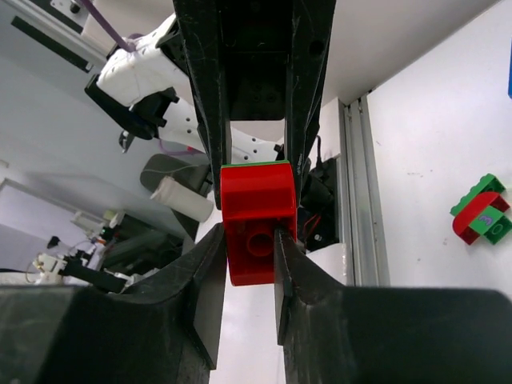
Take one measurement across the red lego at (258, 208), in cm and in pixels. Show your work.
Actual size ≈ 5.7 cm
Edges: (255, 164), (265, 283)
Apparent size = √((265 − 255)² + (283 − 164)²) = 119 px
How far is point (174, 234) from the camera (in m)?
3.196
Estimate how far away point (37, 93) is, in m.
2.240
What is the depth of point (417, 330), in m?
0.031
